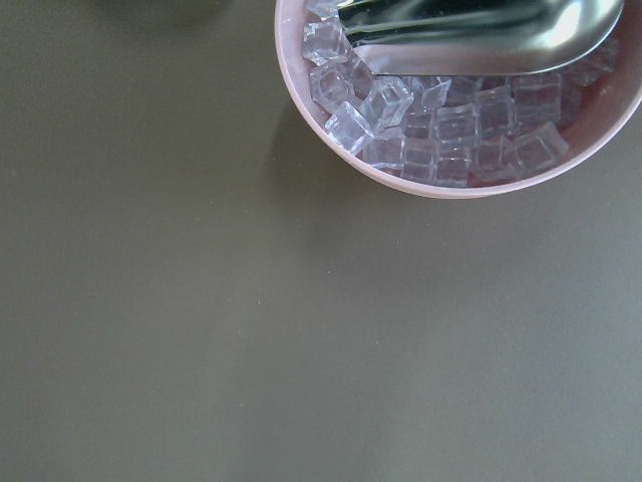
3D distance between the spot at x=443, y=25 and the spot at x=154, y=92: 23.0 centimeters
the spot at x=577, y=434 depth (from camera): 29.7 centimeters
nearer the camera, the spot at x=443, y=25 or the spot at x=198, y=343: the spot at x=443, y=25
